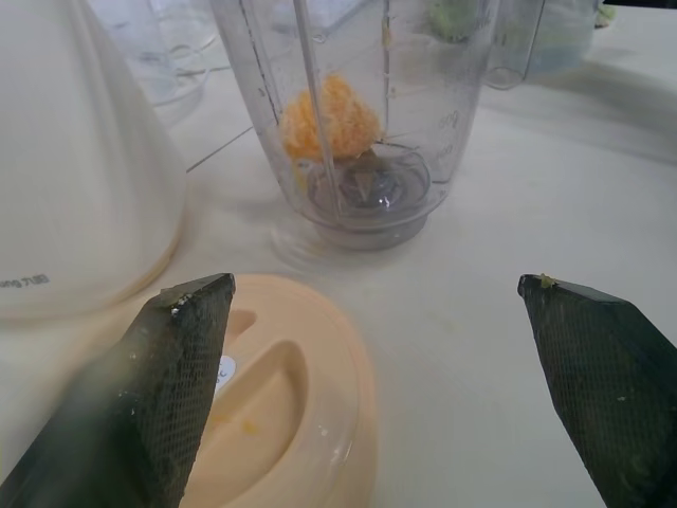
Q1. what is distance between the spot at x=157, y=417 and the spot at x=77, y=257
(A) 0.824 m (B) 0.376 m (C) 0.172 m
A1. C

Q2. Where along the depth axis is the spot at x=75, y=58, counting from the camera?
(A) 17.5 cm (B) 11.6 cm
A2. A

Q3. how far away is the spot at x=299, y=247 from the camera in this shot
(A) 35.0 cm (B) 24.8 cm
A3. B

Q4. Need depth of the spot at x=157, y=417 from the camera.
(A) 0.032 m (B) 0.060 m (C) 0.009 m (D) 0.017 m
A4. B

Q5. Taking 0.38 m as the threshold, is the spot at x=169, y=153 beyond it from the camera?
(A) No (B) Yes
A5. A

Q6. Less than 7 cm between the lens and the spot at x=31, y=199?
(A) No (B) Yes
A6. A

